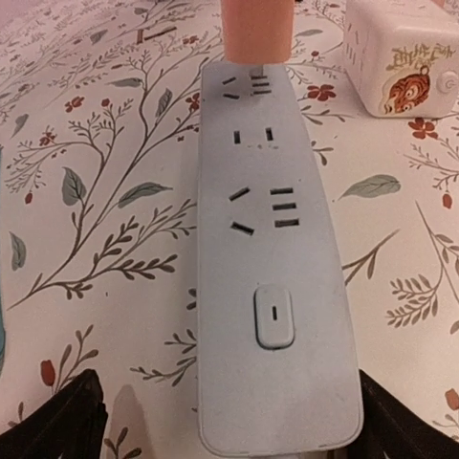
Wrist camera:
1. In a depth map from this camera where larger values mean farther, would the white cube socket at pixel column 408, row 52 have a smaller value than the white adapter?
no
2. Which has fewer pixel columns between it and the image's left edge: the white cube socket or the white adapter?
the white adapter
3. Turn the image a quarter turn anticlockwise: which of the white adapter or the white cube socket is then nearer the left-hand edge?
the white cube socket
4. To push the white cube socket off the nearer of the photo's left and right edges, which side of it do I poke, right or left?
left
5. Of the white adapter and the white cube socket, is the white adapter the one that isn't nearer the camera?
no
